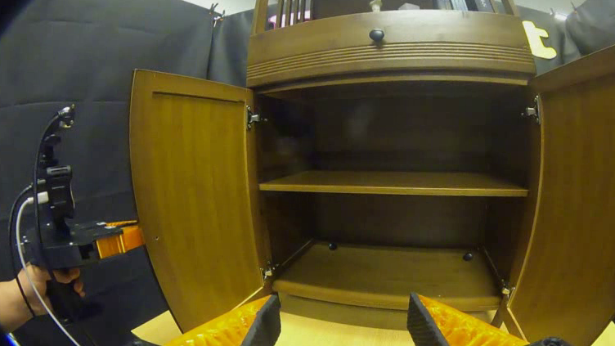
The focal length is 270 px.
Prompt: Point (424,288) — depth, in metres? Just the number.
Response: 0.501

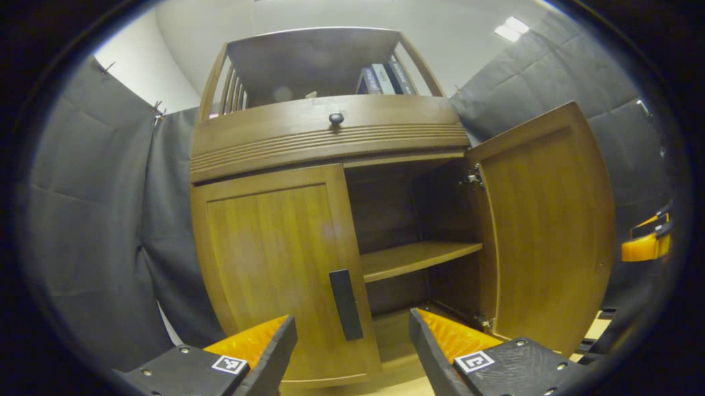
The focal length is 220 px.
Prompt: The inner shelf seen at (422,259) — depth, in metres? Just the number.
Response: 0.410

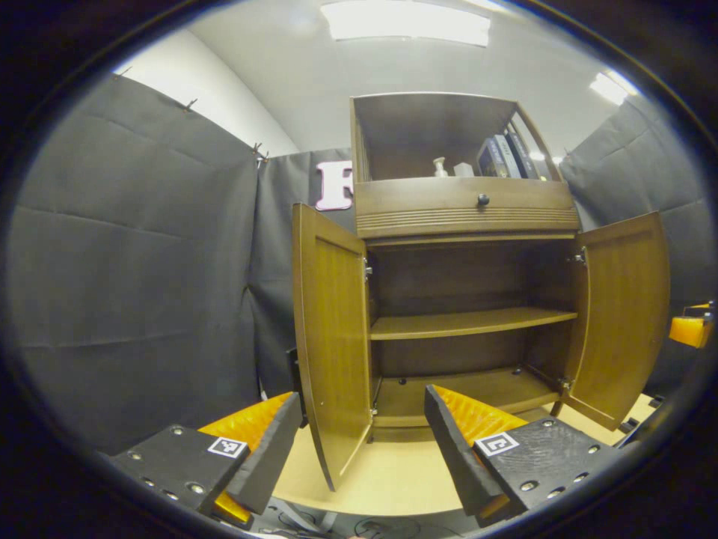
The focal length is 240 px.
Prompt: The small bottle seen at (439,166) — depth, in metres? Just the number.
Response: 0.786

